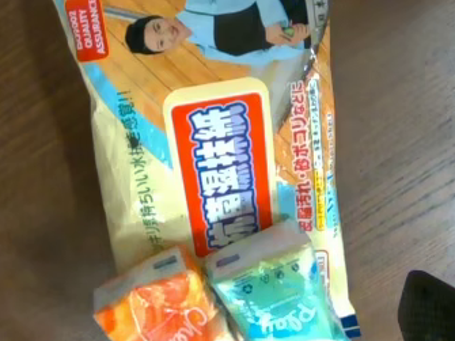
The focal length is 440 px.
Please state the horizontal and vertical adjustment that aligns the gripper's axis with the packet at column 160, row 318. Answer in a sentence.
In the end effector's frame, pointing the fingers straight at the packet at column 160, row 318 calls for a shift of 0.5 inches to the left and 3.8 inches down.
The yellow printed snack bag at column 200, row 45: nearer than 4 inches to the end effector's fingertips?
no
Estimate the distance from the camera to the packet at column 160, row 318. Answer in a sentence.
The photo places the packet at column 160, row 318 at a depth of 8.4 inches.
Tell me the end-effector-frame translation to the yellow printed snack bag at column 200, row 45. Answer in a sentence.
Using the gripper's own axes, the move from the fingertips to the yellow printed snack bag at column 200, row 45 is 0.2 inches to the right, 0.9 inches up and 5.0 inches forward.
